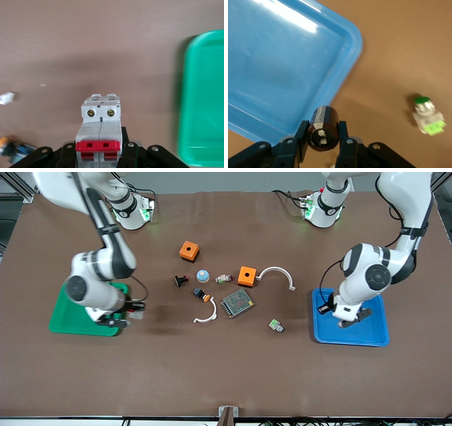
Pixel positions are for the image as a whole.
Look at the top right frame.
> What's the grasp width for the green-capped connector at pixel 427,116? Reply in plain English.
To fit around the green-capped connector at pixel 427,116, the fingers should spread 0.043 m.
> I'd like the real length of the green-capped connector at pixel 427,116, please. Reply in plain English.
The overall length of the green-capped connector at pixel 427,116 works out to 0.070 m.
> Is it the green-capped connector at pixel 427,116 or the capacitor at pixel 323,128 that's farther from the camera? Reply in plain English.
Between the green-capped connector at pixel 427,116 and the capacitor at pixel 323,128, the greater distance from the camera belongs to the green-capped connector.
